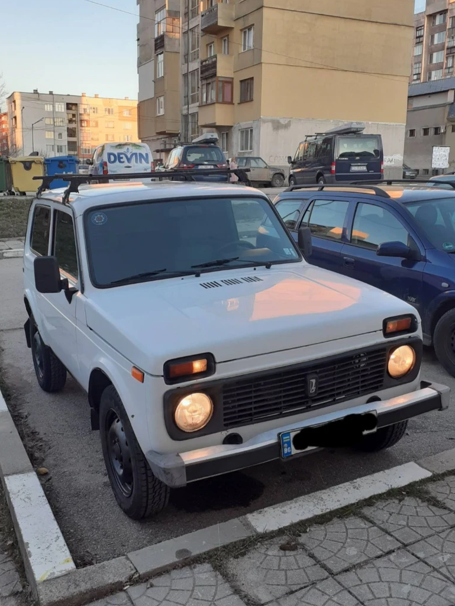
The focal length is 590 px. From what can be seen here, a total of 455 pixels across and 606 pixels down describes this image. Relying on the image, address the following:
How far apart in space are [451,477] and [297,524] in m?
1.15

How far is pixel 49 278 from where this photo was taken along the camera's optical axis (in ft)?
12.8

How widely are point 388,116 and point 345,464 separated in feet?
135

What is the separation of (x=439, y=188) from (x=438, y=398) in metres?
3.93

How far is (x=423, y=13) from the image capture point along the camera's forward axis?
3129 inches

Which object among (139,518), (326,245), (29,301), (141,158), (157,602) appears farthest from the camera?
(141,158)

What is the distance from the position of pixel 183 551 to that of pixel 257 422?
2.47 ft

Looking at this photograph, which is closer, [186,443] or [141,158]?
[186,443]

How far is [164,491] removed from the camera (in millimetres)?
3252

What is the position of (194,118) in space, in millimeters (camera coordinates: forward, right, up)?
(48746, -2703, 15330)

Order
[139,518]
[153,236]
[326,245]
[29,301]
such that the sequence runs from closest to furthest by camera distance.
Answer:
1. [139,518]
2. [153,236]
3. [29,301]
4. [326,245]

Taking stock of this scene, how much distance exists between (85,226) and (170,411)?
5.62ft

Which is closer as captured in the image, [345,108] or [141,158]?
[141,158]

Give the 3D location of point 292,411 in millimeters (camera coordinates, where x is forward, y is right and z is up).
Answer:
(3184, 353, -591)

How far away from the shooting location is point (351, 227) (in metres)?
6.84

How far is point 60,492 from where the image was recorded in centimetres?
379

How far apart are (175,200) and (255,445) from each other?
1.99 meters

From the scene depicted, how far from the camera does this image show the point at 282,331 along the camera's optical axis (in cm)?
309

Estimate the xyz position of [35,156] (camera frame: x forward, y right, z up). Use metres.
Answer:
(24.45, -8.02, 6.12)

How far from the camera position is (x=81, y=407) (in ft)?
17.0

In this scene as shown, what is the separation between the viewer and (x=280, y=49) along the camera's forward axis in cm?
3784

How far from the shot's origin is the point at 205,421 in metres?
2.98

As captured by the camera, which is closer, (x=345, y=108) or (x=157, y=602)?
(x=157, y=602)
